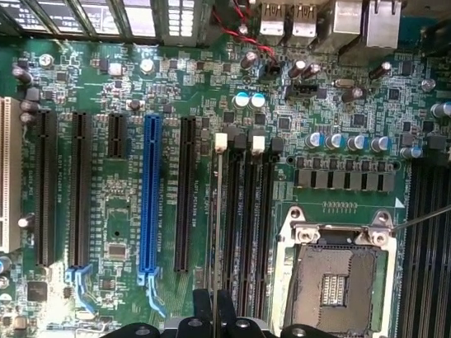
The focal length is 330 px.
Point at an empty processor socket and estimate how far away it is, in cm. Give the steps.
Pixel: (336, 285)
Edge pixels: (290, 285), (372, 292)
Apparent span = √((372 - 290)² + (292 - 285)²) = 82 px
Actual span ≈ 5.2 cm
Distance from the camera = focal length · actual span / apparent span = 330 · 5.2 / 82 = 20.9 cm
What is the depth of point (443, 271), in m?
0.20
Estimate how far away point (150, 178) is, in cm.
18.4
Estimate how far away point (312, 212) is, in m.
0.20
